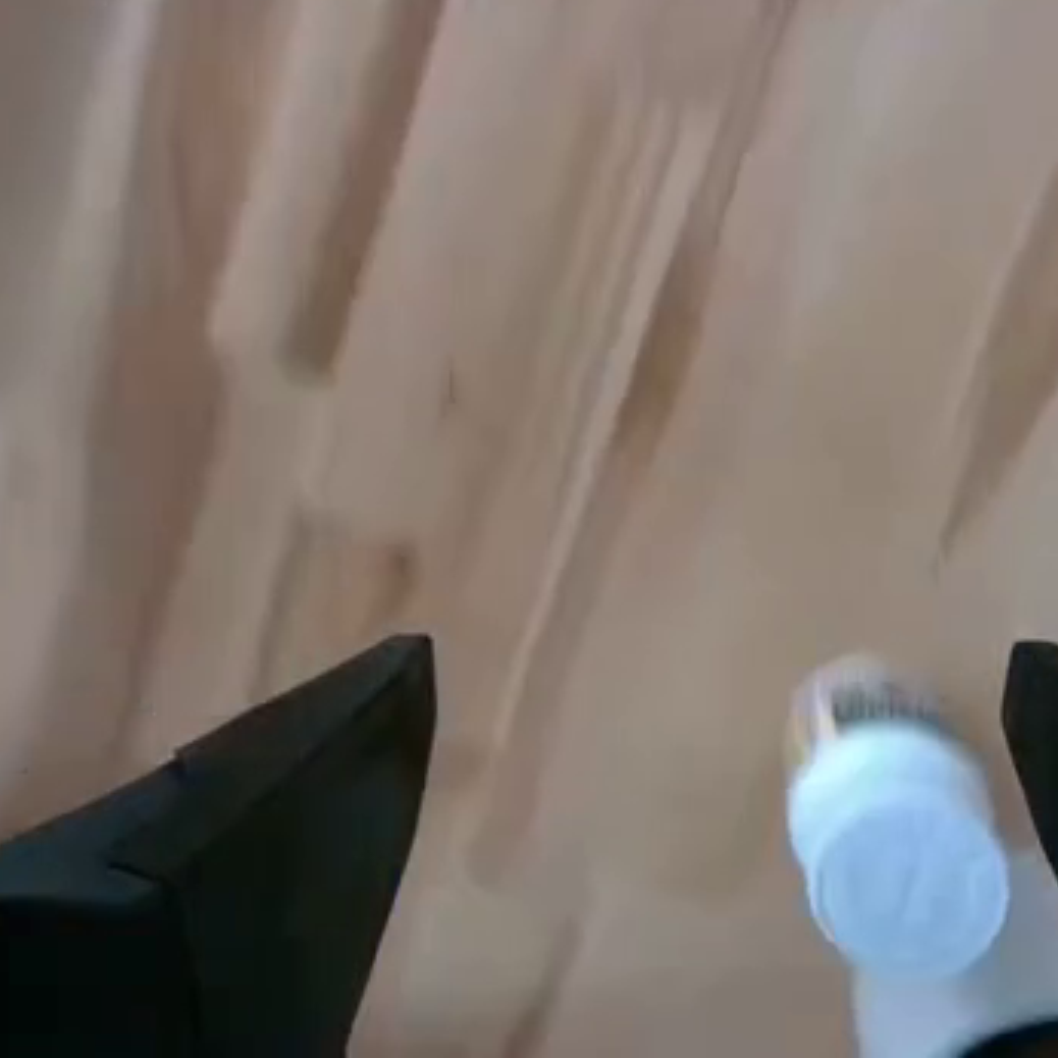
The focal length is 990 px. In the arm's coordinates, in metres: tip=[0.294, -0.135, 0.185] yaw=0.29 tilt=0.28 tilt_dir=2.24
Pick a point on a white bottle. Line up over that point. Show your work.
White bottle: pixel (897, 854)
Where the gripper would land: (754, 513)
Offset right in the picture: about 0.038 m
Offset up in the picture: about -0.081 m
Picture right, in the arm's axes = (cos(yaw), sin(yaw)) = (cos(0.29), sin(0.29)) = (0.958, 0.286)
Picture up, in the arm's axes = (-sin(yaw), cos(yaw)) = (-0.286, 0.958)
Move = offset right * picture right + offset up * picture up = 0.038 * (0.958, 0.286) + (-0.081) * (-0.286, 0.958) = (0.060, -0.067) m
New position = tip + move = (0.294, -0.135) + (0.060, -0.067) = (0.354, -0.202) m
Distance to move = sqrt(0.060^2 + (-0.067)^2) = 0.090 m
Lined up to begin with (within 0.02 m)? 0.090 >= 0.02, so no
